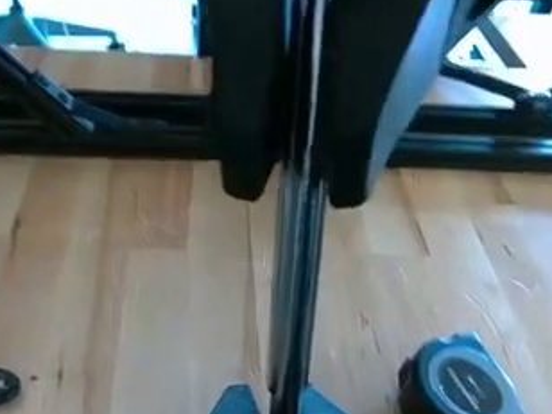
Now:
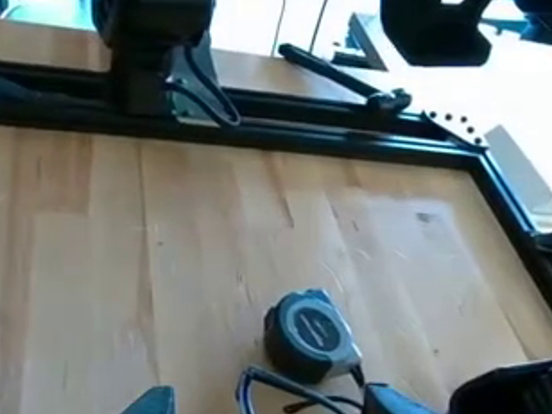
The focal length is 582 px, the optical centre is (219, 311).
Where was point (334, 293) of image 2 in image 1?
[487, 336]
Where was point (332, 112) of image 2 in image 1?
[472, 118]
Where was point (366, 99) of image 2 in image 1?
[513, 101]
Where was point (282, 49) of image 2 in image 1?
hidden
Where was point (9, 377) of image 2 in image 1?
out of view
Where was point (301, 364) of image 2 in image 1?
out of view
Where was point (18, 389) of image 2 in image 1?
out of view
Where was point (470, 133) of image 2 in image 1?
out of view
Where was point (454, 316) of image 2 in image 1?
out of view
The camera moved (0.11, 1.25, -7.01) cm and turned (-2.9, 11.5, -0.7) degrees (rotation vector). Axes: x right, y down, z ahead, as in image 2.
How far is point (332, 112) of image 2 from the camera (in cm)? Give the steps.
In image 1: (472, 118)
Lens distortion: small
Corrected for the turn = (472, 118) rotated by (2.9, -11.5, 0.7) degrees = (348, 100)
Disparity in x = 348 - 332 = 16 px
Pixels from centre = 348 - 219 = 129 px
Depth = (focal length * move right - pixels from centre * move ahead) / disparity = (582 * 0.11 - 129 * (-7.01)) / 16 = (64.02 - (-904.29)) / 16 = 968.31 / 16 = 60.5 cm
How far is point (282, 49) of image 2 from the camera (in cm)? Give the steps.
In image 1: hidden, so can't triangulate
Estimated depth ~ 69.9 cm
